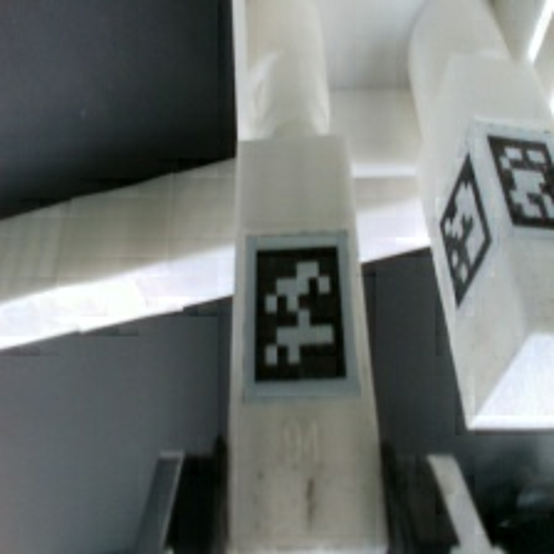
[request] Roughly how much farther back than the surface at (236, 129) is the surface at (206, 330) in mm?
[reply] 66
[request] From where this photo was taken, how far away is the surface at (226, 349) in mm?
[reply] 259
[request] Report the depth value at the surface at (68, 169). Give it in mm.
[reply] 187
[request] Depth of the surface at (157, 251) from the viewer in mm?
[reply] 169
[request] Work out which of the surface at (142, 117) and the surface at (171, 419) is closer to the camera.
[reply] surface at (142, 117)
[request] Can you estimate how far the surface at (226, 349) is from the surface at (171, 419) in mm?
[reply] 66
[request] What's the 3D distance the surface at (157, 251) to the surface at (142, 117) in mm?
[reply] 36
